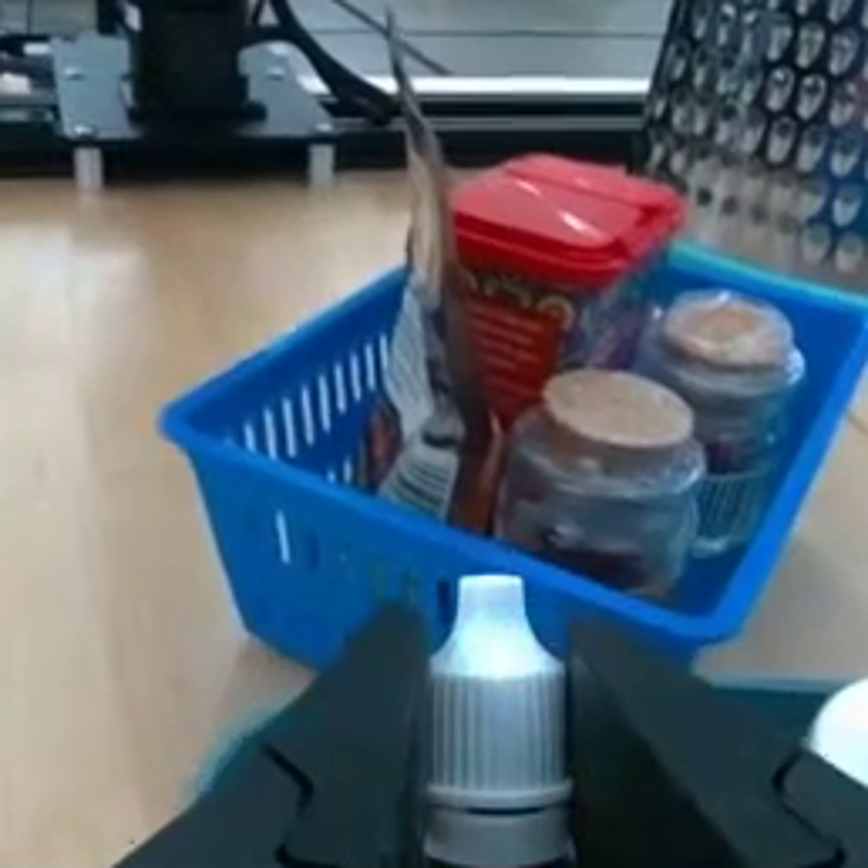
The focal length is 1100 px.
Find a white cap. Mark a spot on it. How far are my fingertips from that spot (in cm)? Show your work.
Where the fingertips would meet: at (506, 661), depth: about 10.9 cm
White cap: at (496, 751), depth: about 9.3 cm
Forward = object depth - fingertip depth = 9.3 - 10.9 = -1.6 cm
Right of the fingertips: about -0.2 cm
Down from the fingertips: about 0.5 cm
Straight-line distance = sqrt(forward^2 + right^2 + down^2) = sqrt((-1.6)^2 + (-0.2)^2 + 0.5^2) = 1.7 cm
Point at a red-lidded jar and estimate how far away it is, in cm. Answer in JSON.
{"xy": [563, 223], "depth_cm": 23.9}
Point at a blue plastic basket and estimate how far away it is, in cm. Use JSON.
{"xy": [324, 550], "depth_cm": 20.5}
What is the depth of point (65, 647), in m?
0.238
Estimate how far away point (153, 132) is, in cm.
48.9
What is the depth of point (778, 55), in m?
0.410
